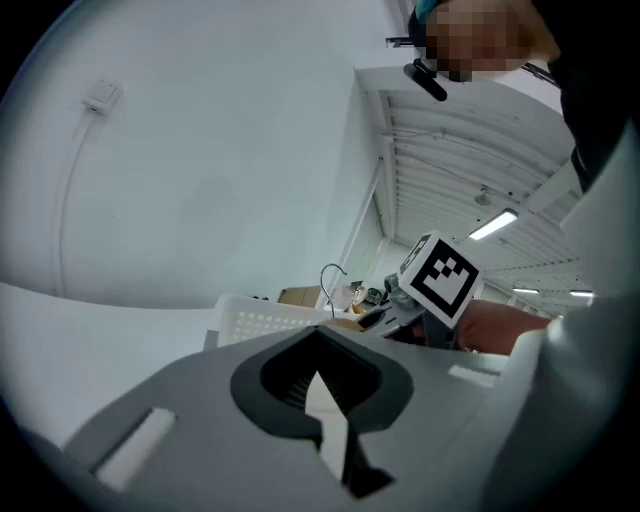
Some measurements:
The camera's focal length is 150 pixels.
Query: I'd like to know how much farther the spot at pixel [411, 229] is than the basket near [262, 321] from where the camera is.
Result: Approx. 148.2 in.
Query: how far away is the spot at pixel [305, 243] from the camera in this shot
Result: Approx. 40.8 in.
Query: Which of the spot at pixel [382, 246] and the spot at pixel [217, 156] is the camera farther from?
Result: The spot at pixel [382, 246].
